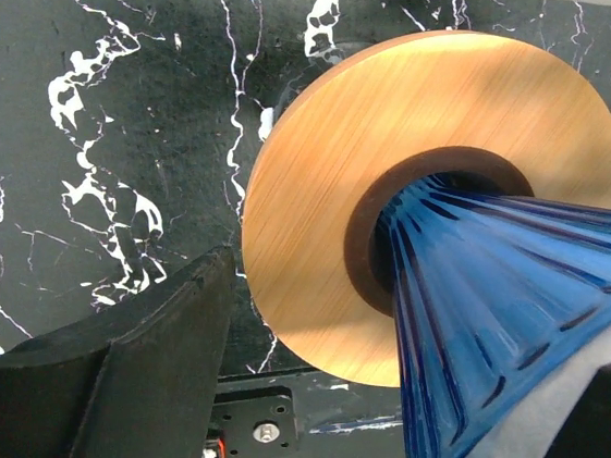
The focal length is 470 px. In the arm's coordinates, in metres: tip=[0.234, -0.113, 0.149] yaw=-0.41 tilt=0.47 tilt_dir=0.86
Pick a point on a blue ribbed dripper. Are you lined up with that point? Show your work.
Blue ribbed dripper: pixel (523, 270)
Spot straight below the gripper: (329, 257)
Offset right in the picture ≈ 0.028 m
Offset up in the picture ≈ 0.030 m, ignoring height (the point only appears below the landing spot because of the viewpoint)
Picture right, in the arm's axes = (cos(yaw), sin(yaw)) = (cos(-0.41), sin(-0.41)) = (0.917, -0.399)
Picture up, in the arm's axes = (-sin(yaw), cos(yaw)) = (0.399, 0.917)
Move = offset right * picture right + offset up * picture up = 0.028 * (0.917, -0.399) + 0.030 * (0.399, 0.917) = (0.038, 0.016) m
Target = tip + move = (0.234, -0.113) + (0.038, 0.016) = (0.272, -0.097) m
Length of the move = sqrt(0.038^2 + 0.016^2) = 0.041 m
Lined up (within 0.02 m)? 0.041 >= 0.02, so no
